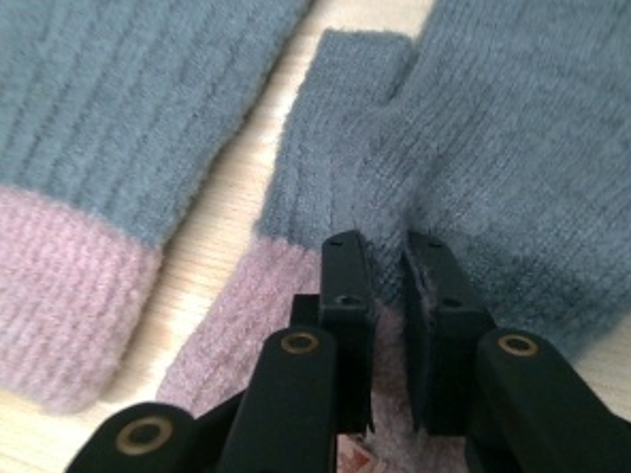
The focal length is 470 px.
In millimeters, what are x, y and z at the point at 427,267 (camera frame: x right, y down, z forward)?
(19, 5, 80)

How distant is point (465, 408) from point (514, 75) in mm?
67

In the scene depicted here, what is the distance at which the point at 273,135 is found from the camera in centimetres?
13.5

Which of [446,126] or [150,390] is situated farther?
[150,390]

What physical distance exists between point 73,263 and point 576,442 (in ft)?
0.403

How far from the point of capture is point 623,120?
88 millimetres

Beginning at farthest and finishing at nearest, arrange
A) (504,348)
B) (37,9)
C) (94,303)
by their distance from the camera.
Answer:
1. (37,9)
2. (94,303)
3. (504,348)

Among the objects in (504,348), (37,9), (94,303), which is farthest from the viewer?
(37,9)

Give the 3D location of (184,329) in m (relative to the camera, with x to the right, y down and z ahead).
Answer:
(-0.037, 0.026, 0.134)

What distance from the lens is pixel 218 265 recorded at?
0.439 feet

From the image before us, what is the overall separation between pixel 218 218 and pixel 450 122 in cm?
7.2

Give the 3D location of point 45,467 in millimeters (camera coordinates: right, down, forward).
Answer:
(-79, 68, 139)

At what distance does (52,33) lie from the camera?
5.97 inches

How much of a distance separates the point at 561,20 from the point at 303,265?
7.4 centimetres

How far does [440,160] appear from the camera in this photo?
0.307ft

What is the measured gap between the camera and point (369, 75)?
9.9cm

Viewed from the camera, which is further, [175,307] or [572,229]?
[175,307]

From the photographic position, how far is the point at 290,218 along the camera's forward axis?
0.098 meters

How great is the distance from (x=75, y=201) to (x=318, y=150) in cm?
7.6

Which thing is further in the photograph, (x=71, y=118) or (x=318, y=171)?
(x=71, y=118)

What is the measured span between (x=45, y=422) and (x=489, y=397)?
0.136 meters

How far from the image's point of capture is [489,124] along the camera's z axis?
93mm

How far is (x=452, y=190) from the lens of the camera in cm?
9.2
